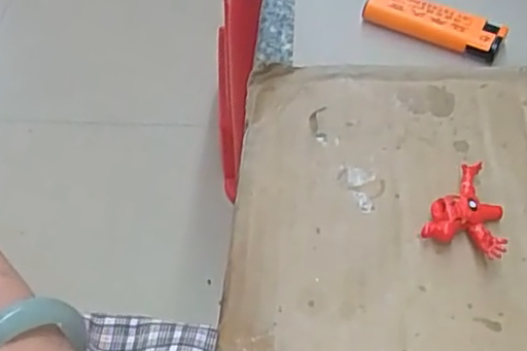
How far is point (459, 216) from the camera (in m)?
0.281
